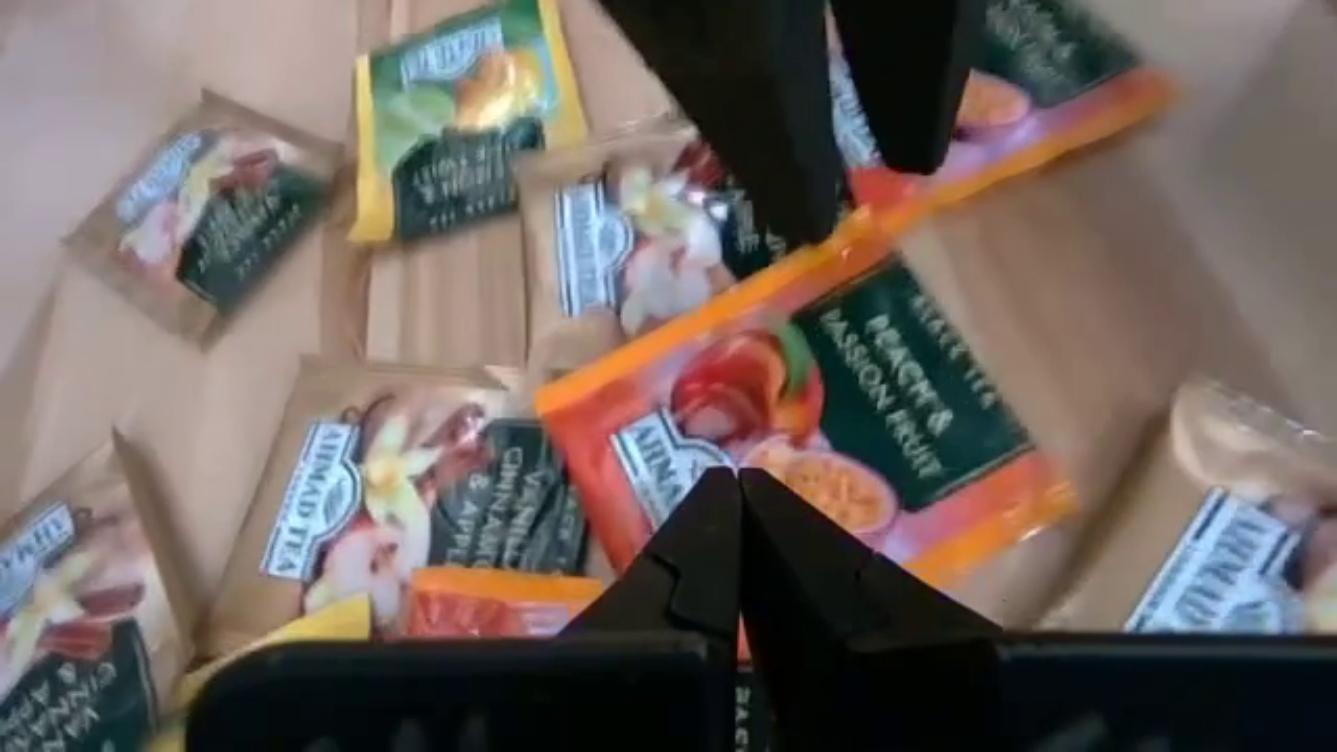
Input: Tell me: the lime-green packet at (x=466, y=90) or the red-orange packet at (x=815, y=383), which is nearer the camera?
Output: red-orange packet
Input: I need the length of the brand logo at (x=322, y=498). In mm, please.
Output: 33
